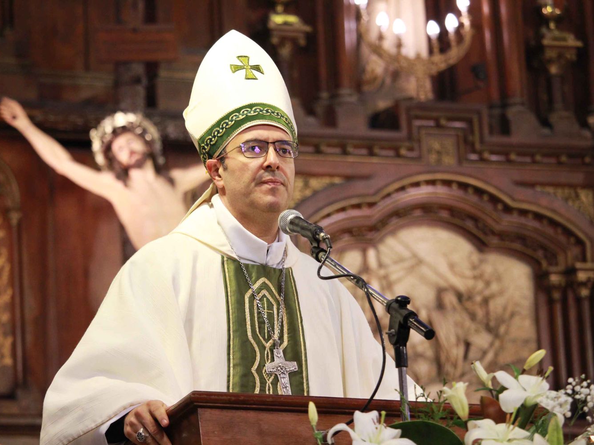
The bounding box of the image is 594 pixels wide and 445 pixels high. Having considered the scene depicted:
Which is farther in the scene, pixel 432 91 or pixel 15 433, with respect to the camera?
pixel 432 91

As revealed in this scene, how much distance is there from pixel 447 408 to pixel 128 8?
827 cm

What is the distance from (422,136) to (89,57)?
213 cm

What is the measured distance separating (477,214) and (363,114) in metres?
0.96

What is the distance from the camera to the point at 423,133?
534 inches

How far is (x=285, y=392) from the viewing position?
665 cm

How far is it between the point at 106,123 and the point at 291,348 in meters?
5.22

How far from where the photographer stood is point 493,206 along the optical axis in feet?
45.1

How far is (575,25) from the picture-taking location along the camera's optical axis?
15252mm

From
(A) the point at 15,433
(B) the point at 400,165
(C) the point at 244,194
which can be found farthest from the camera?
(B) the point at 400,165

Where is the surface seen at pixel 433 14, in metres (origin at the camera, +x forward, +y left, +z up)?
(15.04, -0.93, 1.42)

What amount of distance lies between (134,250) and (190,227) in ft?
16.0

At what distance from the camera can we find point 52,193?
1216 cm

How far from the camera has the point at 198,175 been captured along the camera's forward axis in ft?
40.5

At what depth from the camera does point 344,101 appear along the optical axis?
532 inches

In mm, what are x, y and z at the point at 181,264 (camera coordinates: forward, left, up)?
(6863, 360, -132)

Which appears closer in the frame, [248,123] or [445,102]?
[248,123]

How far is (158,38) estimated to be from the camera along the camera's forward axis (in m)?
12.5

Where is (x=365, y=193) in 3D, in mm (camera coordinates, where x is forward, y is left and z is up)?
(13227, -411, 175)

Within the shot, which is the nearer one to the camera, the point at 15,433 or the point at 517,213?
the point at 15,433

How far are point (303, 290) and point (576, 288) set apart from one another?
263 inches

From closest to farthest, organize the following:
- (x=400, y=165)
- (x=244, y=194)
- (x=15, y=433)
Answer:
(x=244, y=194)
(x=15, y=433)
(x=400, y=165)

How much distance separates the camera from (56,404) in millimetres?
5890
